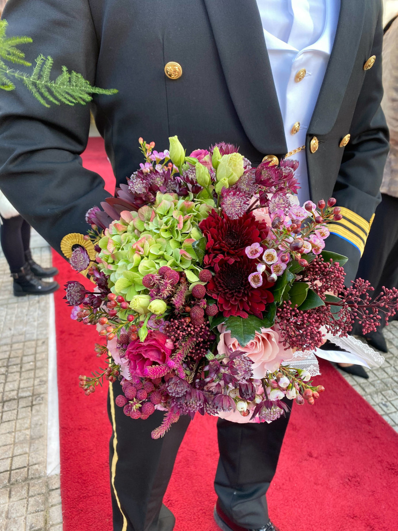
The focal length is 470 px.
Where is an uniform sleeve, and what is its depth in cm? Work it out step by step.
Location: (362, 165)
Opposite edges: (347, 279), (381, 12)
Size in pixels = √((381 − 347)² + (279 − 12)²) = 269 px
True size ≈ 39.4 cm
Distance = focal length × true size ÷ size in pixels = 470 × 39.4 ÷ 269 = 68.8 cm
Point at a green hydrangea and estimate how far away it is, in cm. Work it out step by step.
Location: (152, 242)
Opposite edges: (105, 273), (212, 202)
Size in pixels = √((212 − 105)² + (273 − 202)²) = 128 px
True size ≈ 11.7 cm
Distance = focal length × true size ÷ size in pixels = 470 × 11.7 ÷ 128 = 43.0 cm
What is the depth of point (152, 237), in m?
0.430
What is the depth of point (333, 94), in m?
0.587
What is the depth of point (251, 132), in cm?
56.0
